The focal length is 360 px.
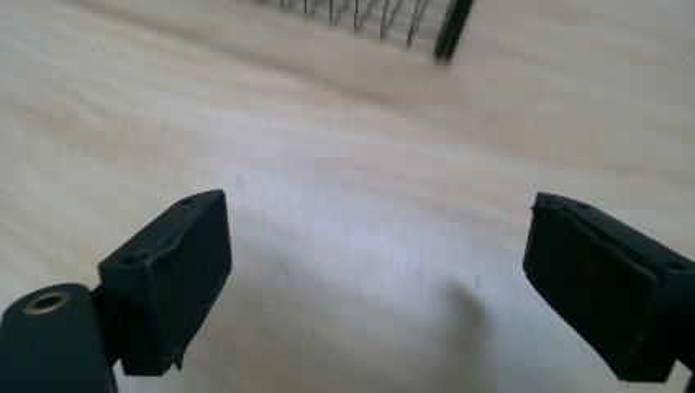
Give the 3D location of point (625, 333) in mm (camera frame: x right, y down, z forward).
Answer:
(51, 25, 64)

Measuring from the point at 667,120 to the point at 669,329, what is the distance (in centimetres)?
14.4

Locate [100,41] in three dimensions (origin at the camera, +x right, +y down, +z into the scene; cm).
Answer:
(-11.2, -7.0, 16.0)

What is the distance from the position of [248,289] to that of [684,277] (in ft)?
0.33

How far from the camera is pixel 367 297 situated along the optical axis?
0.11 m

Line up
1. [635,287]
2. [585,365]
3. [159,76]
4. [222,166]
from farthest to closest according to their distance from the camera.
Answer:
1. [159,76]
2. [222,166]
3. [585,365]
4. [635,287]

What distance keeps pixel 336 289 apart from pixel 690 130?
172mm

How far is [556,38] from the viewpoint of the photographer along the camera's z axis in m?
0.18

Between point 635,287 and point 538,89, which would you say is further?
point 538,89

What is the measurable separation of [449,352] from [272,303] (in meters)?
0.06

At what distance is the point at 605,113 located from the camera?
0.520ft

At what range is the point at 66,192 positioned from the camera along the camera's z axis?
122mm

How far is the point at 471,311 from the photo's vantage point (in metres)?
0.11

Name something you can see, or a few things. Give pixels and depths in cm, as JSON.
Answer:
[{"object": "basket", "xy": [449, 25], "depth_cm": 15.4}]

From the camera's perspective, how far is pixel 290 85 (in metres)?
0.15

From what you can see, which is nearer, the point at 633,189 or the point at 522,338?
the point at 522,338

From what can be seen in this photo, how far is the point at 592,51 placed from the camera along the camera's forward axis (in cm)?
18.1

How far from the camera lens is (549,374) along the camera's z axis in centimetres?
10.3
